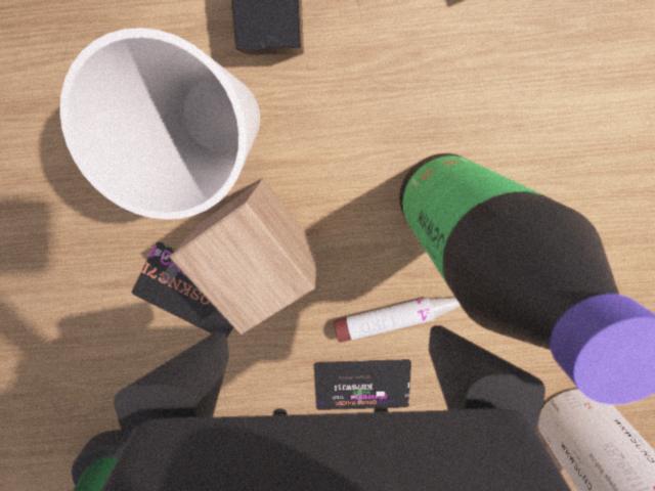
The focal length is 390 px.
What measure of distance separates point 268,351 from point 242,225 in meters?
0.155

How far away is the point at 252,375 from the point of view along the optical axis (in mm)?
349

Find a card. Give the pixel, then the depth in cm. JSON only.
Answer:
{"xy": [177, 293], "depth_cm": 31.7}

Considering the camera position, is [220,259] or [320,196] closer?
[220,259]

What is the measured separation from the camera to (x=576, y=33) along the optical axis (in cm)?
25.1

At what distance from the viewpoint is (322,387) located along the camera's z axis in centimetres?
35.3

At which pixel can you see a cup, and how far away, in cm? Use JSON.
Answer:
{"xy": [157, 123], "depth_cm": 23.1}

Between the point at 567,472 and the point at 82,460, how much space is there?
16.68 inches

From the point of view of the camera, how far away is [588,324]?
0.362ft

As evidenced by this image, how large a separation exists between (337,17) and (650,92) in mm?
216

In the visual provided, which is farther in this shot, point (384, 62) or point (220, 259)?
point (384, 62)

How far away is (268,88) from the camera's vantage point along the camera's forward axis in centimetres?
26.2

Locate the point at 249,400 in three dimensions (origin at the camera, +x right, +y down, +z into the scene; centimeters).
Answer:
(-7.2, 14.2, 35.9)

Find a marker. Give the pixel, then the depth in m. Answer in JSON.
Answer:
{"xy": [392, 317], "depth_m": 0.308}

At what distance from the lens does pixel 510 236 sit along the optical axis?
147 millimetres

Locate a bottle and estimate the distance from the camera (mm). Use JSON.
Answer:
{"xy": [531, 274], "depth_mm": 136}

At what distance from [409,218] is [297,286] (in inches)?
3.38

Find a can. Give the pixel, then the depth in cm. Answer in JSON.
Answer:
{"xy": [597, 445], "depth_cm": 30.3}

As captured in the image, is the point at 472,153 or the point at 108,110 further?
the point at 472,153

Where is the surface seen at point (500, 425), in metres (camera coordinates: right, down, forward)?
(0.054, 0.056, 0.121)

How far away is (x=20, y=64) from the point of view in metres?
0.256

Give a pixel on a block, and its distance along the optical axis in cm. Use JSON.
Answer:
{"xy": [250, 258], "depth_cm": 23.1}

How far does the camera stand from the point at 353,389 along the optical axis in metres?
0.354
